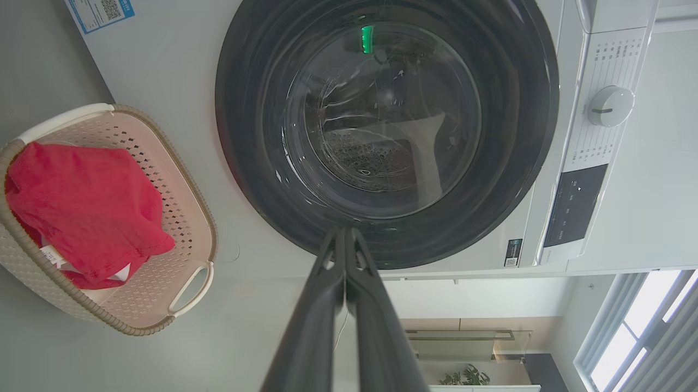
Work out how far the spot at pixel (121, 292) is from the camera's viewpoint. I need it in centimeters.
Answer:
36.7 cm.
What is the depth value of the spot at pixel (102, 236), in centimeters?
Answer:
31.9 cm.
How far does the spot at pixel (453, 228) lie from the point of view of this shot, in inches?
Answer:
15.2 in.
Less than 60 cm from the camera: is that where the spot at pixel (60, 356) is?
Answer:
Yes.
